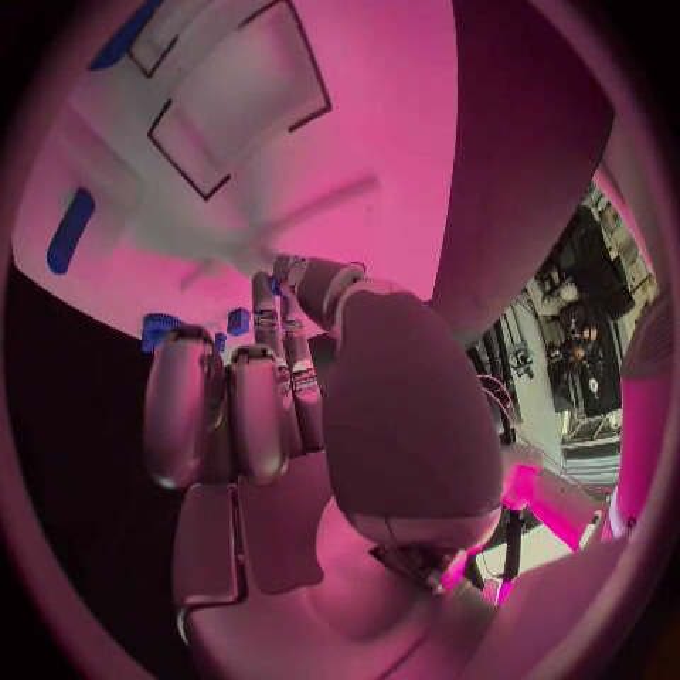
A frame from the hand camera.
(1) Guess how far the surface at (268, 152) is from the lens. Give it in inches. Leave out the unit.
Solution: 3.0
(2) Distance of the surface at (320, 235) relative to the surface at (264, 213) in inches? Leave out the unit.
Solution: 1.6
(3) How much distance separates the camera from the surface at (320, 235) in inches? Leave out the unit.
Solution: 4.8
